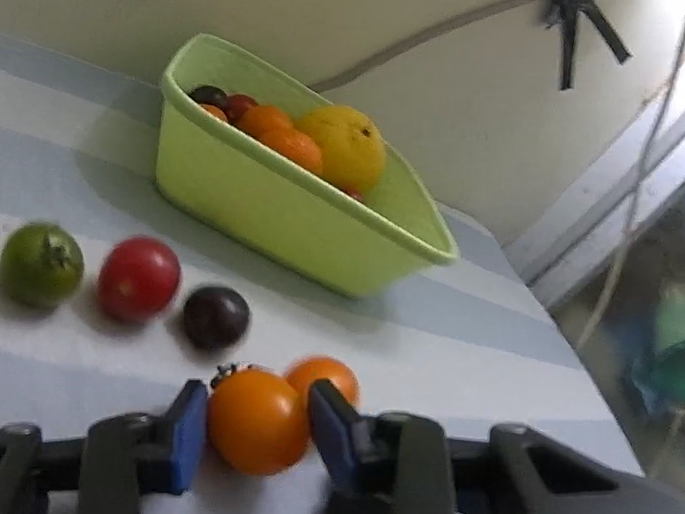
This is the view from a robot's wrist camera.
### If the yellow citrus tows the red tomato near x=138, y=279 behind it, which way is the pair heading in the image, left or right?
right

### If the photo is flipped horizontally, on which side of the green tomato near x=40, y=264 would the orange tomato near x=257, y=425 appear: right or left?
left

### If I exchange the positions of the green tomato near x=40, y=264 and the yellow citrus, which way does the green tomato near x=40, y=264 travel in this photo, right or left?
right

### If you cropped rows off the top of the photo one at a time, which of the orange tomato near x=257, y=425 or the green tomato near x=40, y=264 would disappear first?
the green tomato

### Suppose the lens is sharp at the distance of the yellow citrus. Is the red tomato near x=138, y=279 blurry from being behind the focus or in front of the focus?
in front of the focus

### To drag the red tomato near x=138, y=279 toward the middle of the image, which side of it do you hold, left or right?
right

